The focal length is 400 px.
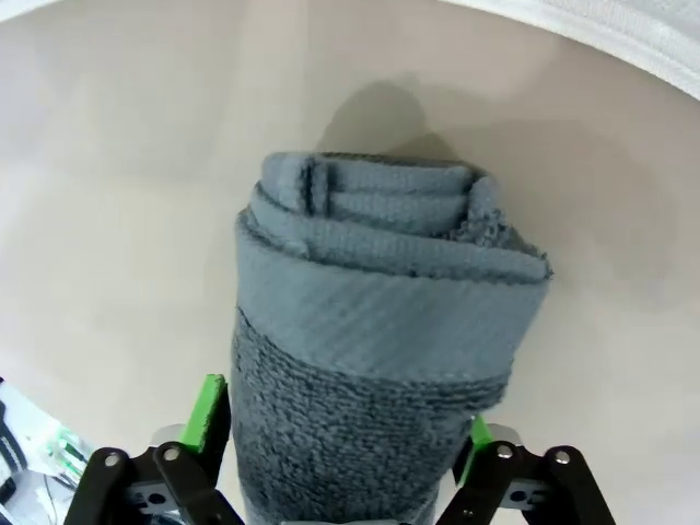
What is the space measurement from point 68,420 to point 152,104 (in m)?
0.30

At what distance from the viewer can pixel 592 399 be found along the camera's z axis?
0.14m

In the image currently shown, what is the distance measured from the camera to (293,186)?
77mm

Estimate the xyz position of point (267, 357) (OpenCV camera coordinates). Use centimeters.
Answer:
(-1.8, 1.9, 8.5)

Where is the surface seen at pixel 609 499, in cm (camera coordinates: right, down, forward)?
(14.7, 13.0, 16.3)

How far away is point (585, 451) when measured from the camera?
15.4 cm

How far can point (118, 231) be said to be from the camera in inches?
6.94

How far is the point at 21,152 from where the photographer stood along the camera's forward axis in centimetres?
17.9

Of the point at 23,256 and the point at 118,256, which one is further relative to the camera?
the point at 23,256

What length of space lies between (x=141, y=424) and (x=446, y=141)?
0.848 feet

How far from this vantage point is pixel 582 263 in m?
0.12

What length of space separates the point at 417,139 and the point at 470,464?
0.10 m

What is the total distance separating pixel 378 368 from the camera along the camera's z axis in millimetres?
78

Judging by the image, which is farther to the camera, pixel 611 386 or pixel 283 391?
pixel 611 386

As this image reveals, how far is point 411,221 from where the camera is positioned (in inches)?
3.13

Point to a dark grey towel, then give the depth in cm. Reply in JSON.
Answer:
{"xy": [383, 328], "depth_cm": 7.5}

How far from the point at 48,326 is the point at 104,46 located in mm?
202

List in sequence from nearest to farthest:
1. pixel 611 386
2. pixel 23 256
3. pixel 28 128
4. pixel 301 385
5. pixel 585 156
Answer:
pixel 301 385, pixel 585 156, pixel 611 386, pixel 28 128, pixel 23 256
